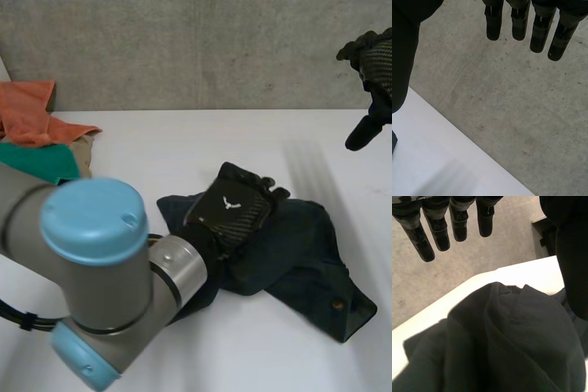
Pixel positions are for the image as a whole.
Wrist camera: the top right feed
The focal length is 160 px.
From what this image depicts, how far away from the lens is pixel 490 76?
0.665 metres

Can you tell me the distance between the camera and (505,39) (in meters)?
0.645

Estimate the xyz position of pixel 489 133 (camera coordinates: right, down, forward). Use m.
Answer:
(-0.003, 0.149, 0.676)

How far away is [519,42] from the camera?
2.072 ft

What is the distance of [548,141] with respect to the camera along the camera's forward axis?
0.620 m

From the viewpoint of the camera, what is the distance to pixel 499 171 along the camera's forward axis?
0.621 m

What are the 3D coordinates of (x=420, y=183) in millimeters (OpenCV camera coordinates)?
(-156, 193, 359)

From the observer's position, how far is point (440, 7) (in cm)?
70.6

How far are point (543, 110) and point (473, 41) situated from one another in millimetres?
403

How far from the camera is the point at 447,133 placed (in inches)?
24.22

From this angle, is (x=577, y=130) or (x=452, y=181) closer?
(x=452, y=181)

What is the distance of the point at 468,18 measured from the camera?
2.223ft

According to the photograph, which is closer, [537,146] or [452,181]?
[452,181]

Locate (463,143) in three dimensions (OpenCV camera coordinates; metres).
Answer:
(-0.102, 0.179, 0.633)

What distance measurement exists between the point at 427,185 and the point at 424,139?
16.5 centimetres

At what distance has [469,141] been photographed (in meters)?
0.677

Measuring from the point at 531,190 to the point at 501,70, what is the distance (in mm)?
496

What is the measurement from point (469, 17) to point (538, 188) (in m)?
0.755

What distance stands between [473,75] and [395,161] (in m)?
0.428

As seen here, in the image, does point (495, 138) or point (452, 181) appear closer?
point (452, 181)

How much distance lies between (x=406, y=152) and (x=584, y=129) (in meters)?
0.587
